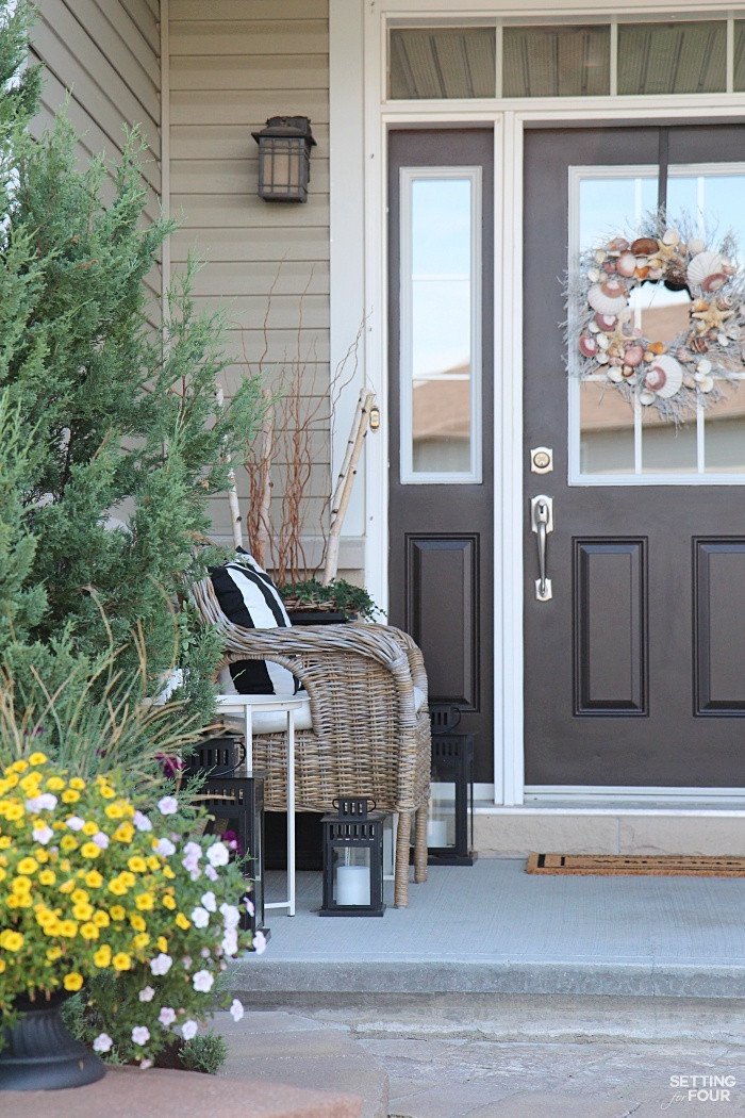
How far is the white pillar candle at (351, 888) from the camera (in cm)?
659.0
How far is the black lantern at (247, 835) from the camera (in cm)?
600.0
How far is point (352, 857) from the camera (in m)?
6.56
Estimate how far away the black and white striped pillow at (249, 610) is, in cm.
702.7
